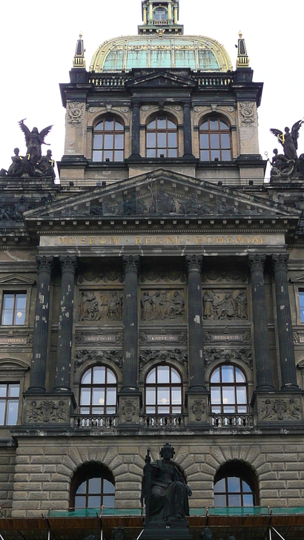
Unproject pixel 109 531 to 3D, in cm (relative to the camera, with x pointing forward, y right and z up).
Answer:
(3523, -176, -1073)

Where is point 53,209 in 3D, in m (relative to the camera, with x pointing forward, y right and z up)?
(44.82, -5.00, 3.06)

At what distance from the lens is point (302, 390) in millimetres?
39917

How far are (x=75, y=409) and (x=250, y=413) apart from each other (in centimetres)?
825

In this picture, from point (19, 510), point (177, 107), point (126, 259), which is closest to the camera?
point (19, 510)

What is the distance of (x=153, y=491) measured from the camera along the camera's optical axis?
76.4 ft

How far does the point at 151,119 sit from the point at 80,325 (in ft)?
49.5

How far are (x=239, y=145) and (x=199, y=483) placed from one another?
22.2m

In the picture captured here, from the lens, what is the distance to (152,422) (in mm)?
39392

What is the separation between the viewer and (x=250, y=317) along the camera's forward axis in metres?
43.7

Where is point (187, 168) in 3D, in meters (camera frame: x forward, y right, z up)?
(49.66, 2.03, 5.69)

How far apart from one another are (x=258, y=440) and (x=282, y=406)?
215 cm

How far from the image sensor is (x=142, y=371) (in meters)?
42.6

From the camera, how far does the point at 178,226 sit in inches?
1756

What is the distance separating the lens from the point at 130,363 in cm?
4134

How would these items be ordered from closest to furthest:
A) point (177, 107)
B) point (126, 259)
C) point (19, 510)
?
1. point (19, 510)
2. point (126, 259)
3. point (177, 107)

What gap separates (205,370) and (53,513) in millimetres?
10804

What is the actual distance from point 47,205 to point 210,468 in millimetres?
16019

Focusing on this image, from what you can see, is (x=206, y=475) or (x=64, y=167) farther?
(x=64, y=167)

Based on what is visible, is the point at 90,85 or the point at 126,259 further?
the point at 90,85

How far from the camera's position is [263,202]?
44826 millimetres

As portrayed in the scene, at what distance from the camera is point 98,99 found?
53.3 m

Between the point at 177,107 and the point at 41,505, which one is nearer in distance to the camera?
the point at 41,505
